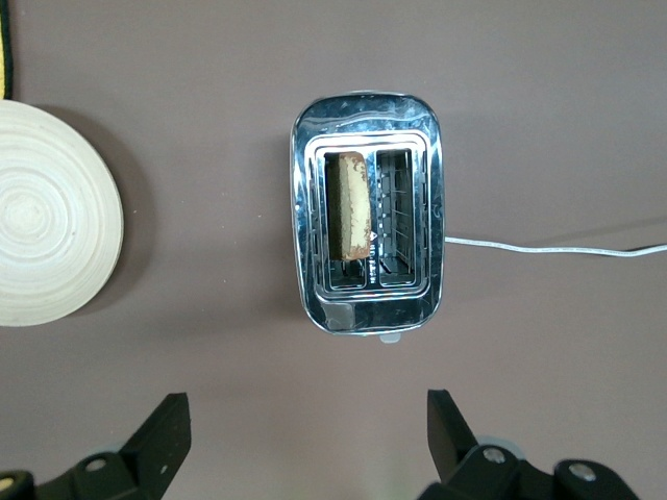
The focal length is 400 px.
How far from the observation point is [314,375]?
0.623 meters

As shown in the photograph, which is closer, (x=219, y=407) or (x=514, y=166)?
(x=514, y=166)

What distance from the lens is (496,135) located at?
57.3 cm

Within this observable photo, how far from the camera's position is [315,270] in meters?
0.413

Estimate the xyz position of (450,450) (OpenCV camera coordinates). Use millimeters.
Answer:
(34, 58, 118)

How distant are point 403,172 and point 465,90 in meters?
0.223

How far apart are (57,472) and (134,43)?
0.661 meters

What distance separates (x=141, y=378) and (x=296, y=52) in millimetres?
532

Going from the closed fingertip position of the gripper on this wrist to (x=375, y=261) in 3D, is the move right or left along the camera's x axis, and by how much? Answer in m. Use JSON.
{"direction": "right", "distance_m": 0.052}

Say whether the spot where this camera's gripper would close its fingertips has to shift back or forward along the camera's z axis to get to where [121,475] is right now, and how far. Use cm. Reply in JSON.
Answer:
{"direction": "back", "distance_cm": 6.4}

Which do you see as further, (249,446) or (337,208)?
(249,446)

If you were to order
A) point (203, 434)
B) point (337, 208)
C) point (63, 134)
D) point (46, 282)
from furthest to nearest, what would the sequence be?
point (203, 434) → point (46, 282) → point (63, 134) → point (337, 208)

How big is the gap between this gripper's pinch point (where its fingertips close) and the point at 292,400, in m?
0.499

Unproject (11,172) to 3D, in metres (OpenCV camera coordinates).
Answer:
(-0.444, -0.109, 0.547)

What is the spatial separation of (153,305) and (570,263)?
2.067 ft

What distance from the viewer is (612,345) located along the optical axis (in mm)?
629

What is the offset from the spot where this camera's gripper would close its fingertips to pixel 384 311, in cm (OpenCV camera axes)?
(6.1, 0.4, 26.1)

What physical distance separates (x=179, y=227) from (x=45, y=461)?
43.7 centimetres

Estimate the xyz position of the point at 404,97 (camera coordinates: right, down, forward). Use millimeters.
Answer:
(67, -150, 391)

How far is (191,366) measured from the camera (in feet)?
2.016

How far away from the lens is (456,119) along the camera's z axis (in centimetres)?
56.8

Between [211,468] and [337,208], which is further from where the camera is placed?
[211,468]

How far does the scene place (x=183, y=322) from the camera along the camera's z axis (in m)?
0.604

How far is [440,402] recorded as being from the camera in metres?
0.136

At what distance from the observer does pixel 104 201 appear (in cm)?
54.2

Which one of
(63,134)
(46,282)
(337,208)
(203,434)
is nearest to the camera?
(337,208)

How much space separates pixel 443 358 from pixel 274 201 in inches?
13.85
